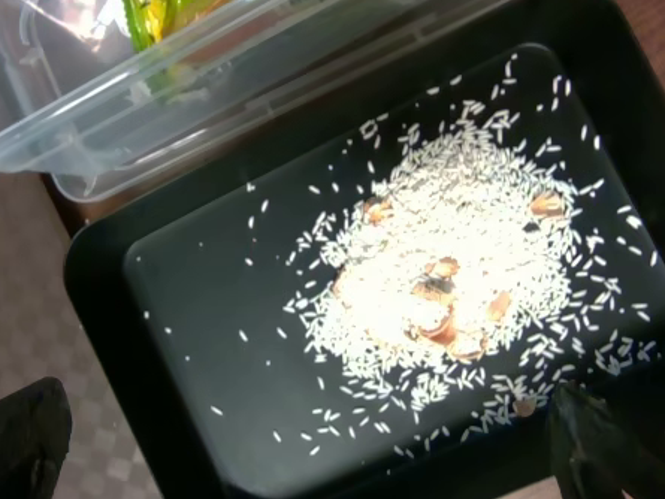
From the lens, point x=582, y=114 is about 0.237 meters away.
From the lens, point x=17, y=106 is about 0.249 meters away.
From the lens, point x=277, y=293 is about 0.251 meters away.
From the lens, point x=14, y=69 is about 0.253 meters away.
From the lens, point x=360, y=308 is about 0.247 meters away.
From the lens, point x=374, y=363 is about 0.248 meters away.
